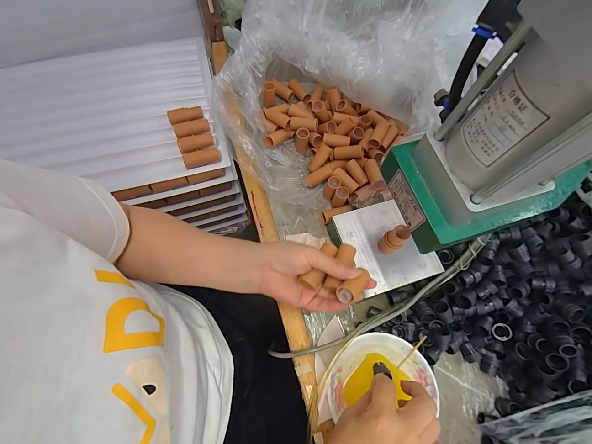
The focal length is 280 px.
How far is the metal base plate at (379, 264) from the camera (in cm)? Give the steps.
Endpoints: (360, 208), (403, 286)
Physical span ≈ 13.2 cm
Apparent span = √((403 − 360)² + (286 − 208)²) = 89 px
Distance from the camera = focal length × physical span / apparent span = 280 × 13.2 / 89 = 41.5 cm
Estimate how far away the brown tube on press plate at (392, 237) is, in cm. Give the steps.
Endpoints: (378, 248), (409, 230)
Physical span ≈ 4.8 cm
Apparent span = √((409 − 378)² + (248 − 230)²) = 36 px
Distance from the camera = focal length × physical span / apparent span = 280 × 4.8 / 36 = 37.3 cm
